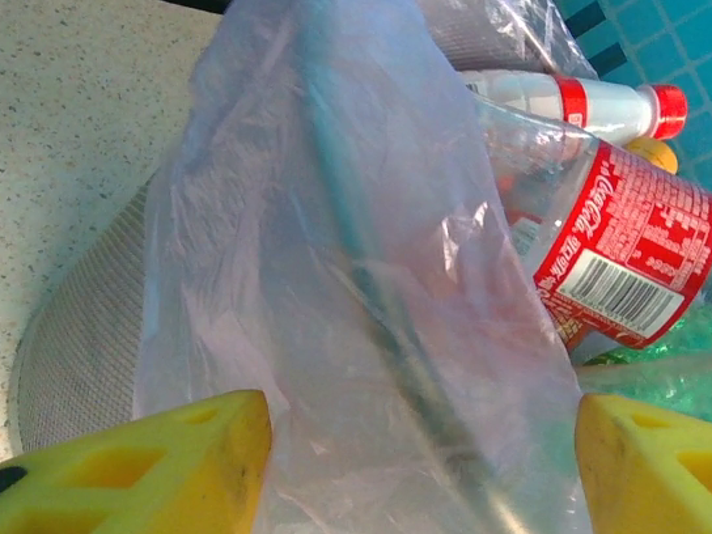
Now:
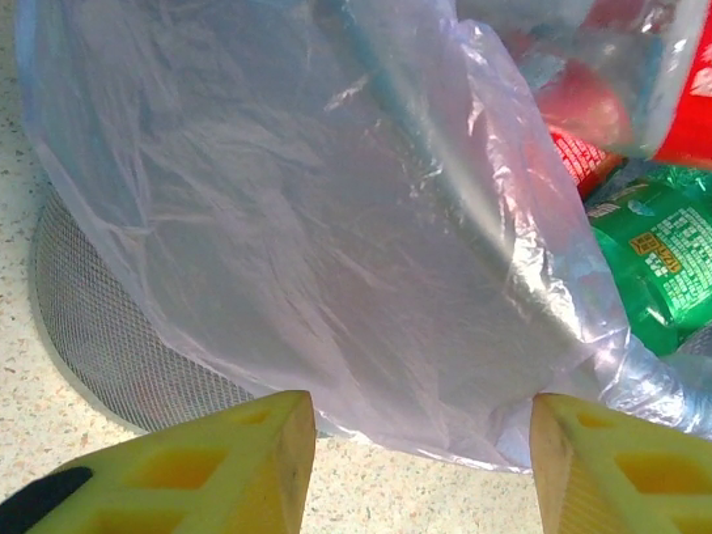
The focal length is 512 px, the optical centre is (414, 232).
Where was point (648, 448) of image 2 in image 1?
on the gripper
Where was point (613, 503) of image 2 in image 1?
on the gripper
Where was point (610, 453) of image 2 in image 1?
on the gripper
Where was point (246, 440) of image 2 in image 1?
on the gripper
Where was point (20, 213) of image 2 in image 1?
out of view
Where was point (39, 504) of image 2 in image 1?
on the gripper
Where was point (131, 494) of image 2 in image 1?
on the gripper
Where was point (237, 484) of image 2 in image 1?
on the gripper
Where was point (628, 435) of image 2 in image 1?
on the gripper
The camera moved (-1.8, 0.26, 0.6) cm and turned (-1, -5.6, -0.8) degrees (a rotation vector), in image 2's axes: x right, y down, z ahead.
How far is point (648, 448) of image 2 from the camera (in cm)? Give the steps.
In image 1: it moves with the camera, so can't triangulate
Estimated depth ~ 6.9 cm
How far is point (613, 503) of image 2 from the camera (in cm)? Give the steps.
In image 1: it moves with the camera, so can't triangulate
Estimated depth ~ 5.7 cm
